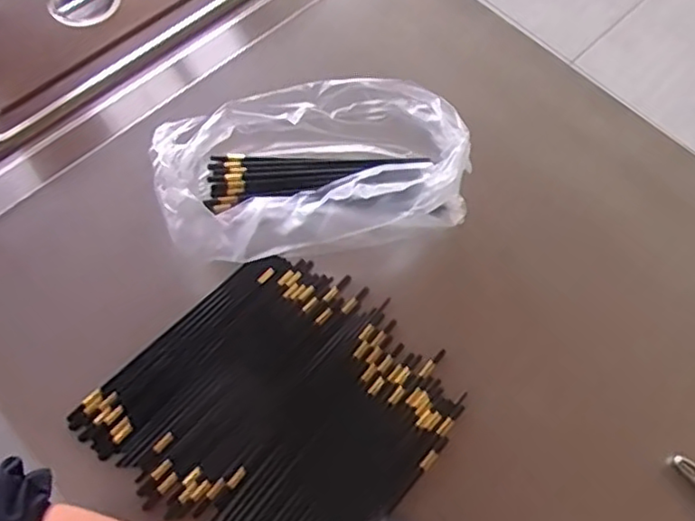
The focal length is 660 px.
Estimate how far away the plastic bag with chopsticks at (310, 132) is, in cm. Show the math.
Edge pixels: (154, 190), (470, 146)
Actual span ~ 35.5 cm
Apparent span = sqrt((470 - 154)**2 + (190 - 146)**2) = 319 px
Depth = focal length * actual span / apparent span = 660 * 35.5 / 319 = 73.4 cm
